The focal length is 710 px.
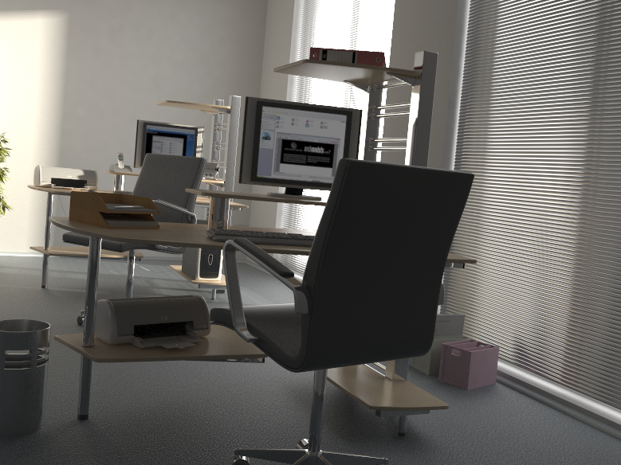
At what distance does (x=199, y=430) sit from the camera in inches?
106

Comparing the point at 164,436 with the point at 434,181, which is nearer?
the point at 434,181

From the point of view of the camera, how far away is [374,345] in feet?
6.68

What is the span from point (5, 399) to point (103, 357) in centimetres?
35

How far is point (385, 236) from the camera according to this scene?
1.96m

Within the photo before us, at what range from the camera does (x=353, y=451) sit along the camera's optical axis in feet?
8.57

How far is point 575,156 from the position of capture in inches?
133

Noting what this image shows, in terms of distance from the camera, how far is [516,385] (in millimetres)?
3573

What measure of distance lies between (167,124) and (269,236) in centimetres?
324

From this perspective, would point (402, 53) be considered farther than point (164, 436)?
Yes

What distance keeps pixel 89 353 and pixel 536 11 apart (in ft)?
9.18

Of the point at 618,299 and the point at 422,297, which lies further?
the point at 618,299

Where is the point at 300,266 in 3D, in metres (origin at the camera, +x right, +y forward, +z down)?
(-0.09, 6.47, 0.31)

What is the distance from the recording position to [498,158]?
3.93 meters

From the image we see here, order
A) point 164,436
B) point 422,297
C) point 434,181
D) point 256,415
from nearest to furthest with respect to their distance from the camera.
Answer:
1. point 434,181
2. point 422,297
3. point 164,436
4. point 256,415

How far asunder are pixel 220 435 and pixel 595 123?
219 cm

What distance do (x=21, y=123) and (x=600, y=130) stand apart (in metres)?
5.34

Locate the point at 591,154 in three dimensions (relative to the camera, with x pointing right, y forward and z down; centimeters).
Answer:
(133, 328, -37)

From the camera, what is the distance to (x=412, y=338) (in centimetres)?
213

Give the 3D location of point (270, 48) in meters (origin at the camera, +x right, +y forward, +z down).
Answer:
(-0.41, 7.32, -1.92)

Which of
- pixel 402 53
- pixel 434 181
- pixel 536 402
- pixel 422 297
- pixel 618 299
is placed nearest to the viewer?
pixel 434 181

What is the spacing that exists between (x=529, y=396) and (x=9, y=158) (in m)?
5.25

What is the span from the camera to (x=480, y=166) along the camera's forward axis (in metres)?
4.07
